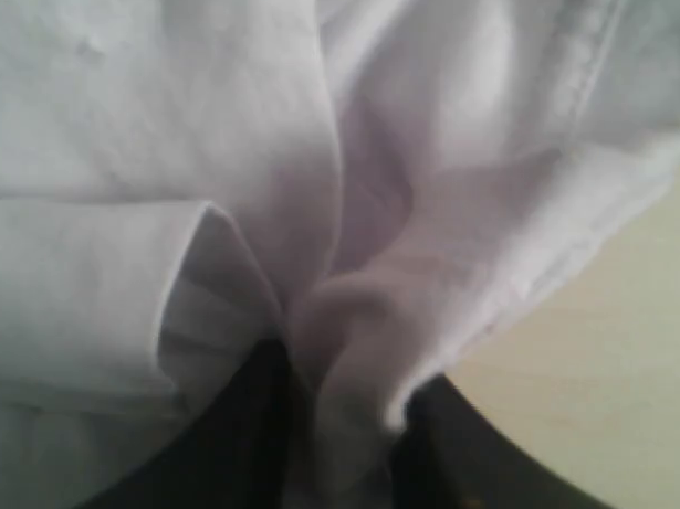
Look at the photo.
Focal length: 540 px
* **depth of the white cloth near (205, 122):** 104 millimetres
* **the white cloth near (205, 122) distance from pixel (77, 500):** 73 millimetres
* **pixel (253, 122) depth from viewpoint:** 106 millimetres
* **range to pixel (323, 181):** 111 millimetres
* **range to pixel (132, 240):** 96 millimetres
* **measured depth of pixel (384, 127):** 119 millimetres
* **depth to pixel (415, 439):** 90 millimetres
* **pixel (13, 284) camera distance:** 91 millimetres
